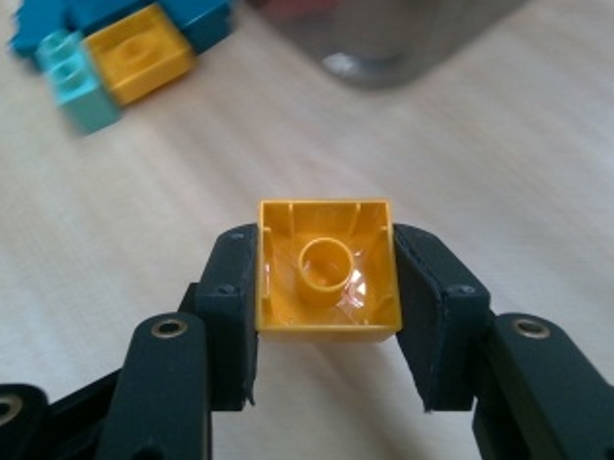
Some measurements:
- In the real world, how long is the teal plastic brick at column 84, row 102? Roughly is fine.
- about 0.04 meters
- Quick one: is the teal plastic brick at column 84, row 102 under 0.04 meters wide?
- yes
